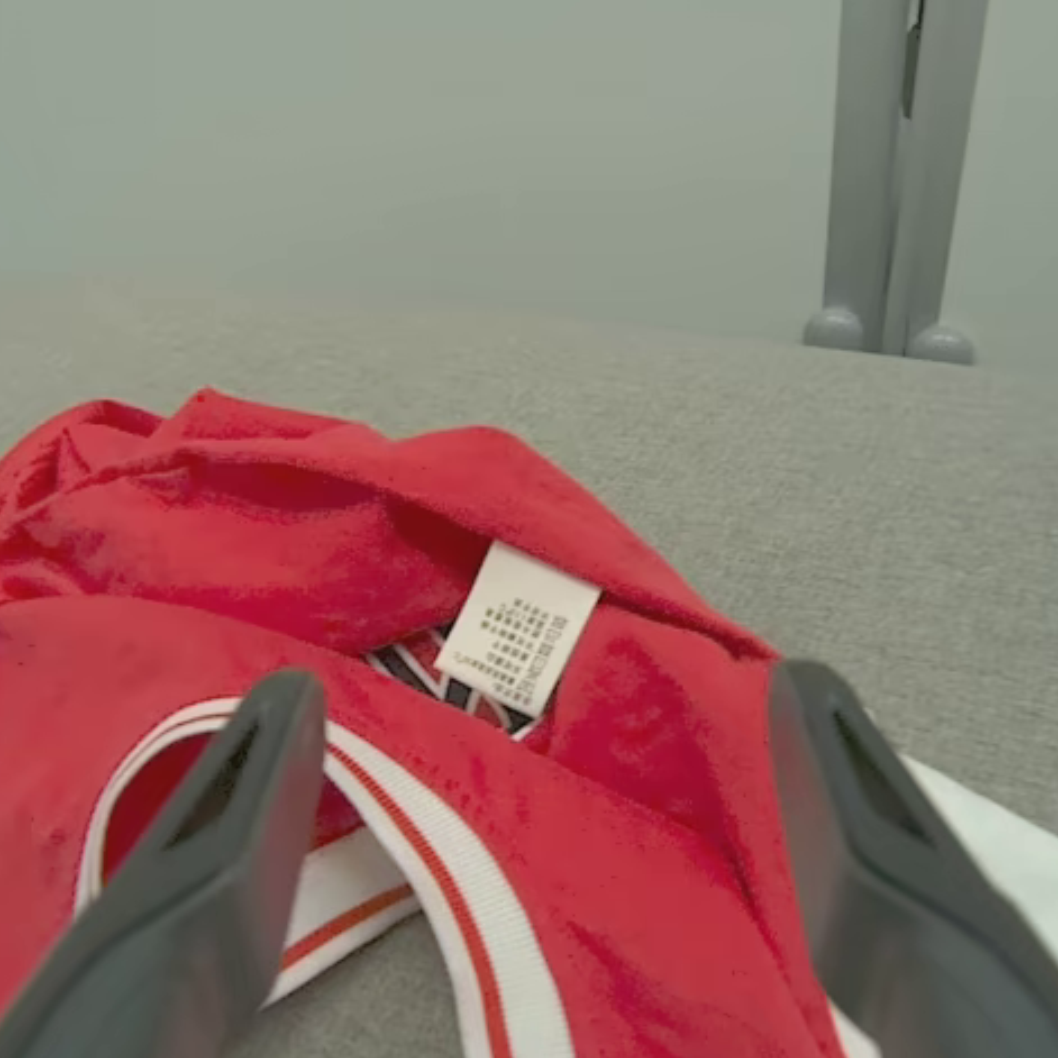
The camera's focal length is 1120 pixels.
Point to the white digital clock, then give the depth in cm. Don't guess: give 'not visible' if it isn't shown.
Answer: not visible
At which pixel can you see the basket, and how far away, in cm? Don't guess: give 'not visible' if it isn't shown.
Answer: not visible
At which pixel can you see the label, and how far away, in cm? Don't guess: give 'not visible' if it isn't shown.
Answer: [517, 627], 24.6 centimetres
